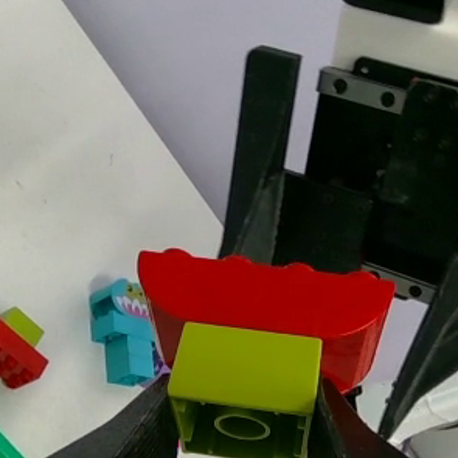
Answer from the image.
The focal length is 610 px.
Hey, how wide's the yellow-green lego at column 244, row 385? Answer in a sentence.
A grasp on the yellow-green lego at column 244, row 385 requires a jaw opening of about 3cm.
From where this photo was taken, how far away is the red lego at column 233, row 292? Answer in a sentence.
The red lego at column 233, row 292 is at a depth of 14cm.
